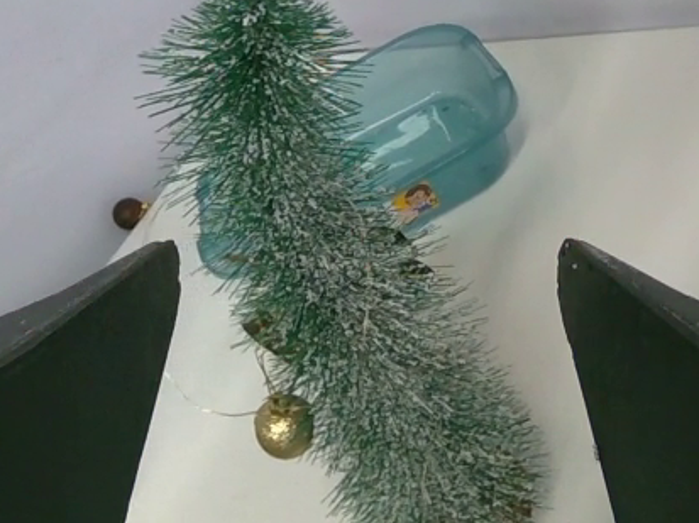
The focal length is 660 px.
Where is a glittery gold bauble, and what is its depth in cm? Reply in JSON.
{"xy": [283, 420], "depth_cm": 38.7}
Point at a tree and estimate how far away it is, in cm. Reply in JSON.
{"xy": [425, 435], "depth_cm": 33.9}
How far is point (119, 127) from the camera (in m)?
0.965
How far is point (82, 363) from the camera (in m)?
0.100
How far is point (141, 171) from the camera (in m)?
0.996
